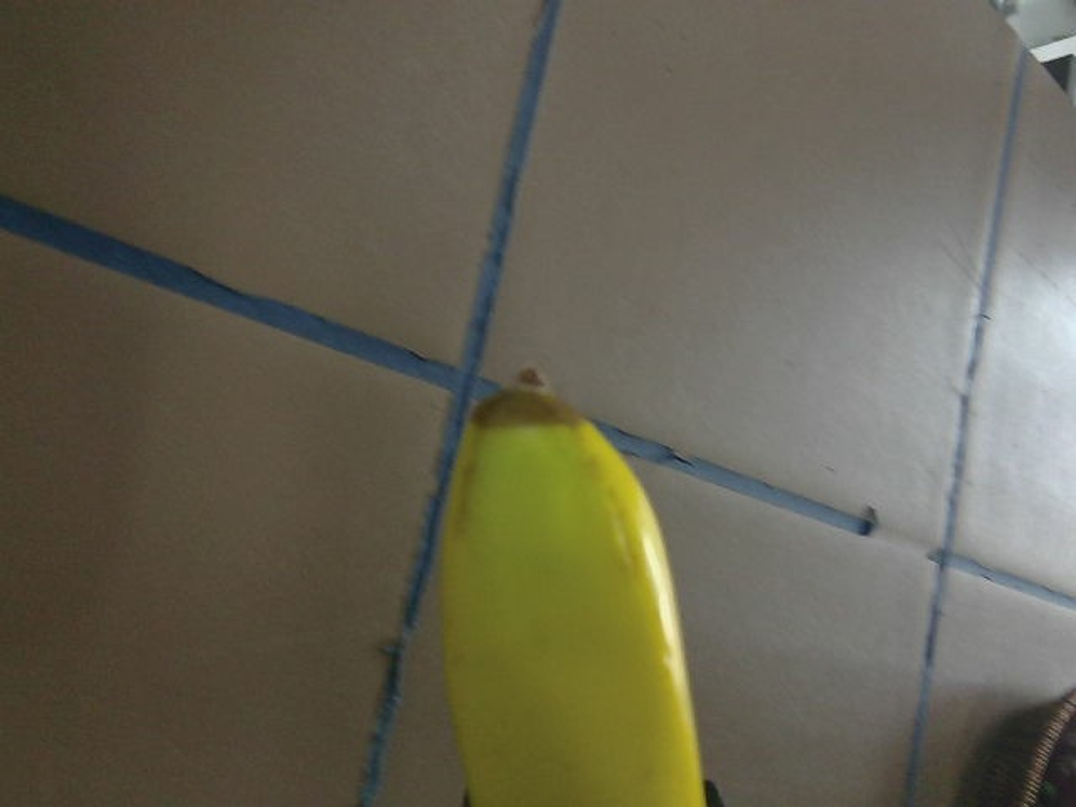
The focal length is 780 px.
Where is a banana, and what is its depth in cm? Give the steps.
Pixel: (569, 698)
Endpoints: (443, 613), (671, 580)
Size in the image = √((671 − 443)² + (613 − 580)²) = 230 px
Physical size ≈ 4.1 cm
Distance = focal length × physical size / size in the image = 780 × 4.1 / 230 = 13.9 cm
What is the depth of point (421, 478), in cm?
32.6
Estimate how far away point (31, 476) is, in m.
0.250
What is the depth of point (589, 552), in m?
0.127
